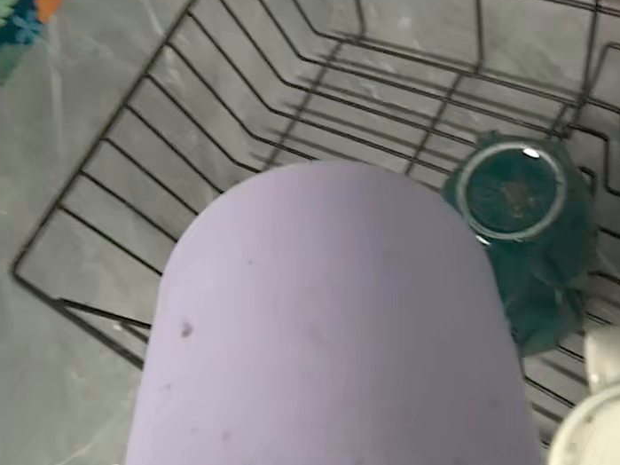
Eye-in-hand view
(1) Quick one: depth of the surface at (46,399)?
Solution: 48.3 cm
(2) depth check: the surface at (227,157) beyond the surface at (326,249)? Reply YES or NO.
Solution: YES
(3) how about the surface at (571,298), is it farther than 20 cm from the camera
Reply YES or NO.
Solution: YES
